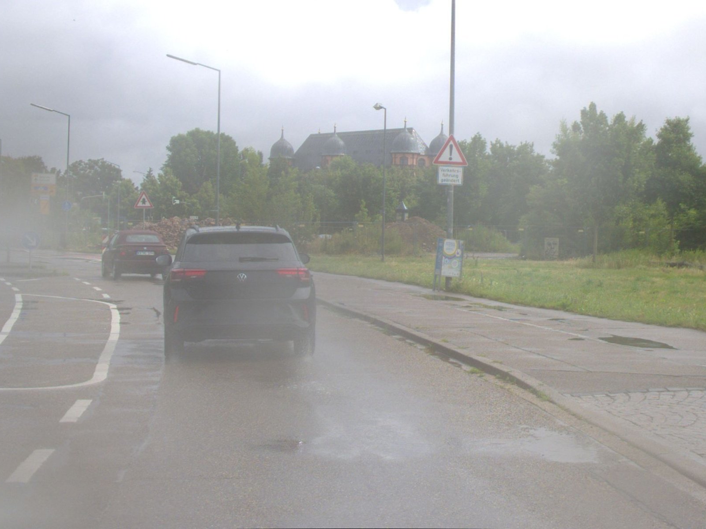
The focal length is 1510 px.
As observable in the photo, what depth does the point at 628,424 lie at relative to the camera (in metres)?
11.6

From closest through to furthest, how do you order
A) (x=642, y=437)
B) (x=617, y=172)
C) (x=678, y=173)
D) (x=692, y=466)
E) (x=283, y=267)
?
1. (x=692, y=466)
2. (x=642, y=437)
3. (x=283, y=267)
4. (x=617, y=172)
5. (x=678, y=173)

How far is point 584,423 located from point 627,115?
176 feet

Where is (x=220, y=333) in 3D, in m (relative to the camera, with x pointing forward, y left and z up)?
(16.70, 1.46, -0.75)

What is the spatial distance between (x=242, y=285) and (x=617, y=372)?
437 cm

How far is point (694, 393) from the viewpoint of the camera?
43.6 feet

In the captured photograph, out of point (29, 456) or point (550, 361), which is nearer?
point (29, 456)

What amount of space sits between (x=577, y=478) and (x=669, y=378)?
5077 millimetres

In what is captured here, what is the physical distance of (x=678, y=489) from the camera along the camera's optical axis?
8.84 m

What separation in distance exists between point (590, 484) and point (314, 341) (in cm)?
793

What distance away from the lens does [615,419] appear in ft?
39.5

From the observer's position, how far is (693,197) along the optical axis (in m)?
72.3

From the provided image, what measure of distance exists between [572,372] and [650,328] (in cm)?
676

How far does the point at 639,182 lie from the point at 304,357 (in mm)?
47696

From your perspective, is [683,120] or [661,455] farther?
[683,120]

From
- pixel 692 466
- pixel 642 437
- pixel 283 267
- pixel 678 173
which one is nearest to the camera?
pixel 692 466

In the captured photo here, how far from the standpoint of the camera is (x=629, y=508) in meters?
8.29

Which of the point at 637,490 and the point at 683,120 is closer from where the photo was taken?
the point at 637,490

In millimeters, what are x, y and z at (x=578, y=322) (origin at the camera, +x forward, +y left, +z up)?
(22686, -3387, -874)

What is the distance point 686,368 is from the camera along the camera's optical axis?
49.6ft

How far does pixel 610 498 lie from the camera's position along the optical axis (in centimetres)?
873

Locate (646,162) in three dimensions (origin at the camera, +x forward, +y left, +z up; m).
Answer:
(63.81, -12.38, 4.26)

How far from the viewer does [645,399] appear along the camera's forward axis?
1303 centimetres
